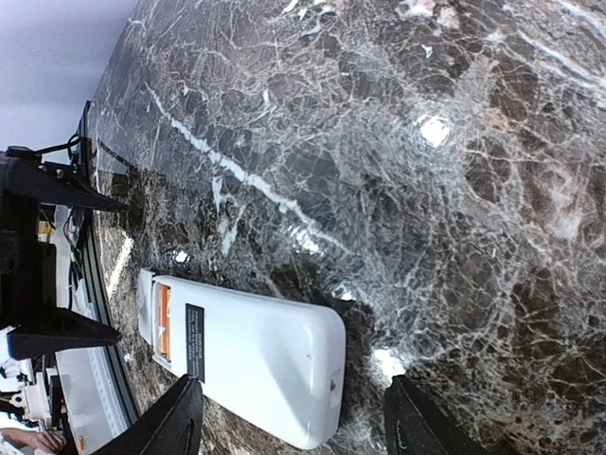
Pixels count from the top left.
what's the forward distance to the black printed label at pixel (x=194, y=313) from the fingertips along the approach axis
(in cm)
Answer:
roughly 5 cm
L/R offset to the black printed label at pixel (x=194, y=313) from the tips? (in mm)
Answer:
47 mm left
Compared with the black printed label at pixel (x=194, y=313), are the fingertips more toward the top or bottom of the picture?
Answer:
bottom
